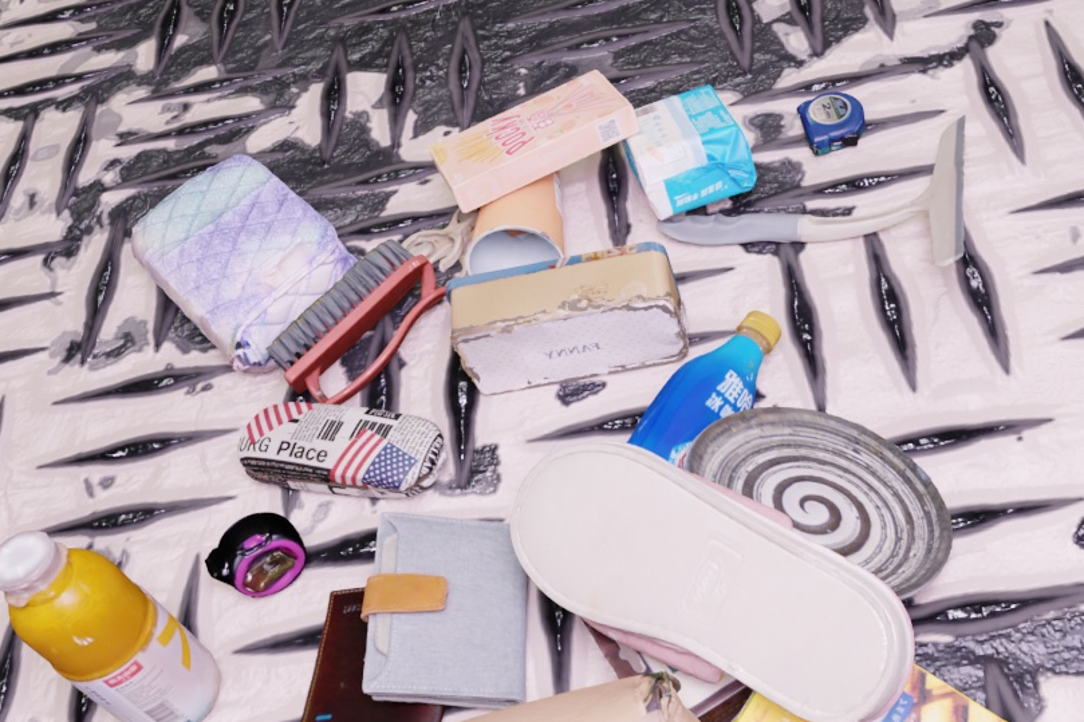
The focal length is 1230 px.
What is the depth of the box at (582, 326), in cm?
91.3
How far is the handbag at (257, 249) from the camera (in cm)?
102.6
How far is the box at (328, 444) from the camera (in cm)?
91.0
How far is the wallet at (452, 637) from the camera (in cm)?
79.5
